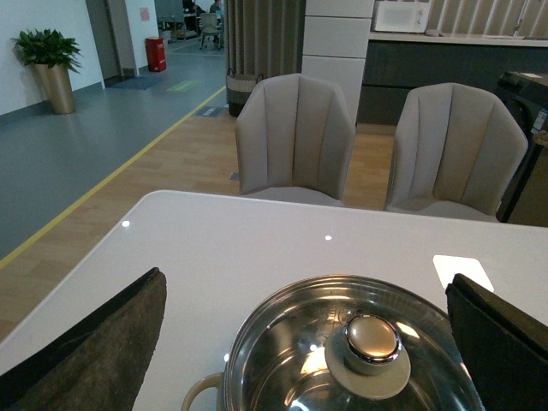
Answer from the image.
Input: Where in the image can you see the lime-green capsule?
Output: There isn't a lime-green capsule in this view.
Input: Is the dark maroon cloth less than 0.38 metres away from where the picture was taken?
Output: There isn't a dark maroon cloth in this view.
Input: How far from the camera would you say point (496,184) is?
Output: Maybe 1.247 metres.
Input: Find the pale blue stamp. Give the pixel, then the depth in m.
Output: I can't tell, because I don't see any pale blue stamp.
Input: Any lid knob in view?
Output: Yes
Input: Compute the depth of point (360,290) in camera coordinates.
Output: Maybe 0.386 metres.
